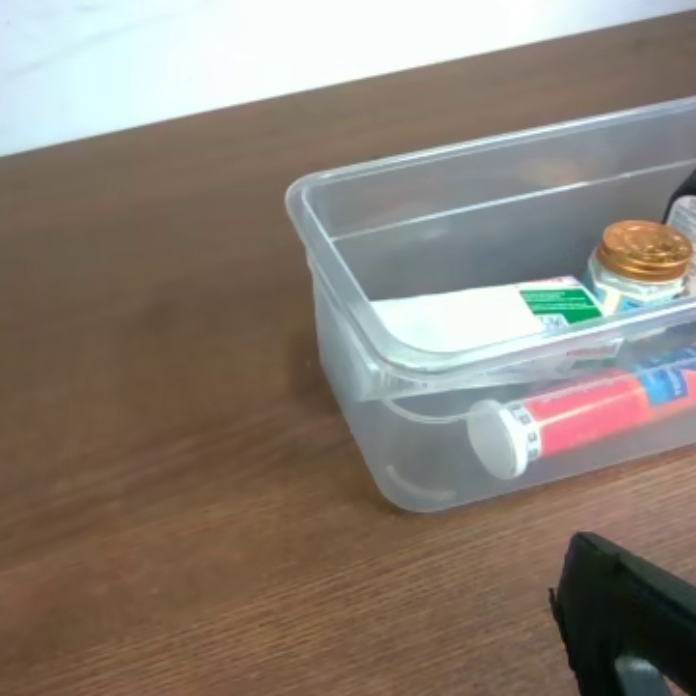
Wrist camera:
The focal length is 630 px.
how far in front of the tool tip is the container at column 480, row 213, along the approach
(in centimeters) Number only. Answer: 22.0
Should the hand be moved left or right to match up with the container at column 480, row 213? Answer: right
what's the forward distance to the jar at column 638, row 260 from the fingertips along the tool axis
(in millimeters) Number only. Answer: 211
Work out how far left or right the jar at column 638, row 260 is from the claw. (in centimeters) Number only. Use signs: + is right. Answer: 17.7
